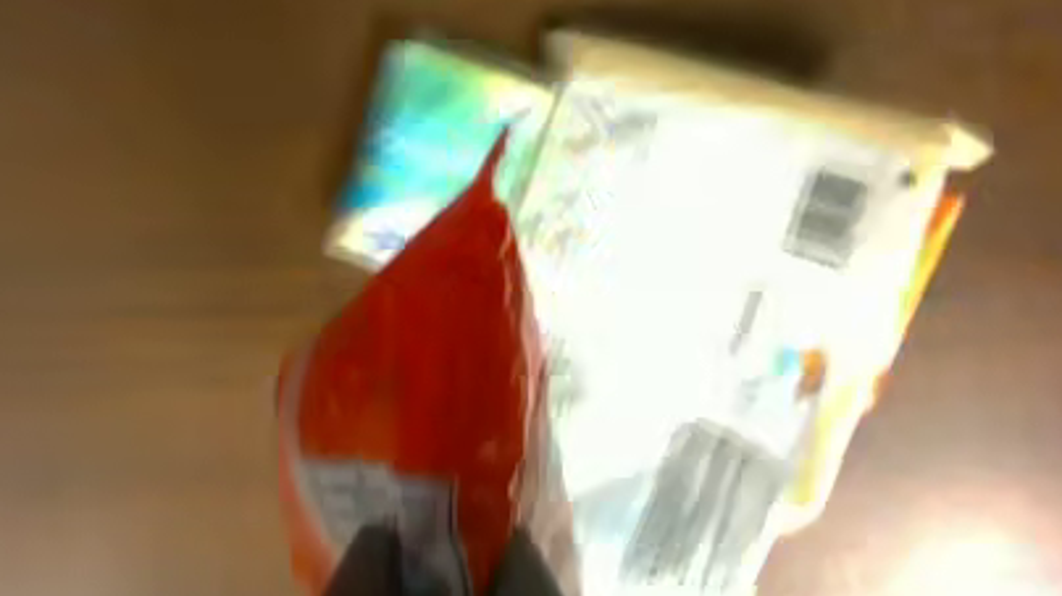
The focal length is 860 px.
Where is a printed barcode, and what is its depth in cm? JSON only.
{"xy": [834, 195], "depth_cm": 23.6}
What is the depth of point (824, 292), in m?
0.238
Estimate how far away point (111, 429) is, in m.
0.345
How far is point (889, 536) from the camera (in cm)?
30.2
